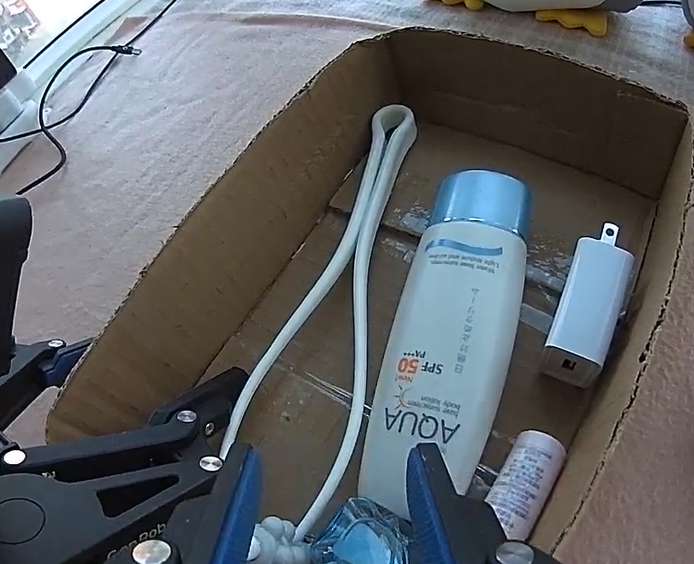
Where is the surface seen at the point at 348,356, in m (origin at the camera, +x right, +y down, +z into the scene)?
(0.001, 0.032, 0.213)

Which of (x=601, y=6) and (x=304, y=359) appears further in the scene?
(x=601, y=6)

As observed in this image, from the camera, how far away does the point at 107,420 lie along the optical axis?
187mm

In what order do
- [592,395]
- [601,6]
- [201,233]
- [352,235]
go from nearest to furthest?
1. [592,395]
2. [201,233]
3. [352,235]
4. [601,6]

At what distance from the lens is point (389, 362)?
18.5 centimetres

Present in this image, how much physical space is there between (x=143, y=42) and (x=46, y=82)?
0.11 meters

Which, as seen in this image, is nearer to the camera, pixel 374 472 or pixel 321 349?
pixel 374 472

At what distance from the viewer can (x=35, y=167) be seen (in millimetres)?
379

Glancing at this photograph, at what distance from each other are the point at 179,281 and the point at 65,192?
21.6 cm

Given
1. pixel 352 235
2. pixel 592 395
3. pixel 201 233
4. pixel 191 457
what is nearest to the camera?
pixel 191 457

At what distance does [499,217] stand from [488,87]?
87 mm

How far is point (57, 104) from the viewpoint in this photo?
1.415ft

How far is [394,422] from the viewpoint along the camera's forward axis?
0.561 feet

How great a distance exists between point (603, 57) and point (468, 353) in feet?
0.85

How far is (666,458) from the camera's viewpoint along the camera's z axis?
16.4 cm

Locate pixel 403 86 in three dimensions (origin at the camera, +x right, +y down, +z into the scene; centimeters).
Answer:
(3.2, -11.1, 27.0)

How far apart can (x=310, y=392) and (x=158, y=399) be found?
6.8 centimetres

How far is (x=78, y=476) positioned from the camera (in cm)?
13.1

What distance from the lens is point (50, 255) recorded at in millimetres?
309

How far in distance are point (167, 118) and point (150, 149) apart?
0.03 meters

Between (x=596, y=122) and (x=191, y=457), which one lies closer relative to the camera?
(x=191, y=457)

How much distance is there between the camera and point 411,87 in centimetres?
26.8

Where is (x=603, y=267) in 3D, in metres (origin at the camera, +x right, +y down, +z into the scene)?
(0.093, -0.007, 0.168)
